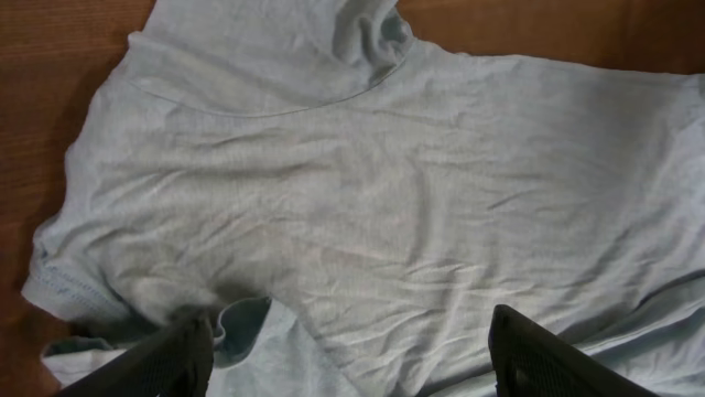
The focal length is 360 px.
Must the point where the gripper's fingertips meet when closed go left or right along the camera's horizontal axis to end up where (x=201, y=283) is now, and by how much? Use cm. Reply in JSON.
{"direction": "left", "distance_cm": 9.7}

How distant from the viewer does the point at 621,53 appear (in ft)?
1.160

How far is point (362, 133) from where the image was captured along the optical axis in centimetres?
26.9

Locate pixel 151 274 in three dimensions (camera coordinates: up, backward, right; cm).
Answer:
(-4.6, -22.1, -12.6)

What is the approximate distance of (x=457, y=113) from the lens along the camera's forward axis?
294 millimetres

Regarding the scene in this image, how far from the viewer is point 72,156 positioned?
21.7 cm

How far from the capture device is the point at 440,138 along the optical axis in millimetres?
287

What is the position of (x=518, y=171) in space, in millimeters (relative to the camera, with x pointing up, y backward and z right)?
(23, -303, 139)

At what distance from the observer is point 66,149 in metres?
0.217

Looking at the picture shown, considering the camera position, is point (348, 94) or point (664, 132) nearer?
point (348, 94)

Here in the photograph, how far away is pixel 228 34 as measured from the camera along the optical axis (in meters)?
0.252

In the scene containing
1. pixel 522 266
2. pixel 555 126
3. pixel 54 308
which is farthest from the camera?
pixel 555 126

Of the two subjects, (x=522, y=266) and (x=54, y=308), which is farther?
(x=522, y=266)

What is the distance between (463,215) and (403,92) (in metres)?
0.108

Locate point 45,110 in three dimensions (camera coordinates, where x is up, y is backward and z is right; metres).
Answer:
(0.054, -0.216, -0.188)

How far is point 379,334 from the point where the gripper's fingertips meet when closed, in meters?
0.172

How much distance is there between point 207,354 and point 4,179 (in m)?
0.206

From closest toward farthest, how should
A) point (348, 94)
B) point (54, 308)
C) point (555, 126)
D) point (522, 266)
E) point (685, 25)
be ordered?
point (54, 308)
point (348, 94)
point (522, 266)
point (555, 126)
point (685, 25)

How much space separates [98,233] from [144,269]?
35mm

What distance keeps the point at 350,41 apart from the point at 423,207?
140 millimetres

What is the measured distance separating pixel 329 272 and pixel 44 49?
229mm

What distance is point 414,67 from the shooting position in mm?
288

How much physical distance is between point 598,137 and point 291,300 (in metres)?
0.312

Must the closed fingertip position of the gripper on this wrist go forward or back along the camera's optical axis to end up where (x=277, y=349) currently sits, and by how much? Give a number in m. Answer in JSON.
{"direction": "forward", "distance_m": 0.140}

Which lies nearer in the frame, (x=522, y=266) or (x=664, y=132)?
(x=522, y=266)

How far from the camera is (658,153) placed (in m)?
0.349

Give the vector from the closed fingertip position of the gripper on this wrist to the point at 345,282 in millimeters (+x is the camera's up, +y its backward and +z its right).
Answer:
(-25, -157, -5)
